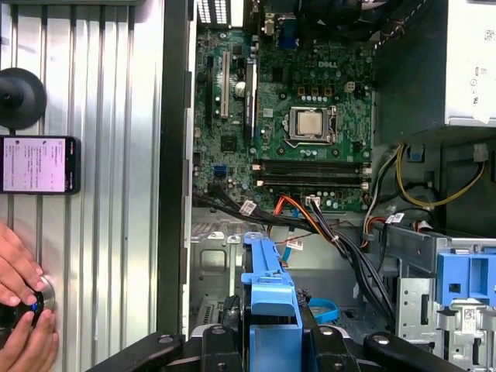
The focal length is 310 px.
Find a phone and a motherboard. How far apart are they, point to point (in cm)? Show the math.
Phone: pixel (39, 164), depth ≈ 41.1 cm
Motherboard: pixel (283, 106), depth ≈ 41.7 cm
Difference across the image ≈ 34.0 cm
Depth difference = 41.7 − 41.1 = 0.6 cm
Distance = √(difference across the image² + depth difference²) = √(34.0² + 0.6²) = 34.0 cm
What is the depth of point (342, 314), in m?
0.427
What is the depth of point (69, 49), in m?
0.423
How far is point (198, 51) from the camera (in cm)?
41.2
